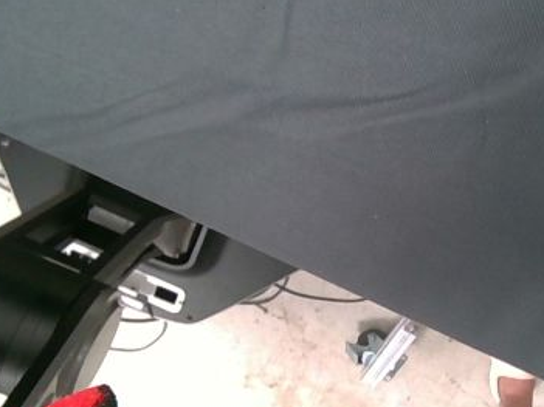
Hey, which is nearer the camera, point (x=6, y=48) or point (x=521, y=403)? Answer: Point (x=6, y=48) is nearer.
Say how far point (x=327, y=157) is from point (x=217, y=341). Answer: Somewhere around 1358 mm.
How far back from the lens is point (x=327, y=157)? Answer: Maybe 226 mm.
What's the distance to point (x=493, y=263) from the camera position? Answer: 230 mm from the camera.
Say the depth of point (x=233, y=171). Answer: I'd say 238 mm.
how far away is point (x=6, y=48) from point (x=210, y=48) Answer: They're about 75 mm apart.
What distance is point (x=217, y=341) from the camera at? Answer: Around 1524 mm.
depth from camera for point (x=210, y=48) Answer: It's roughly 217 mm from the lens.
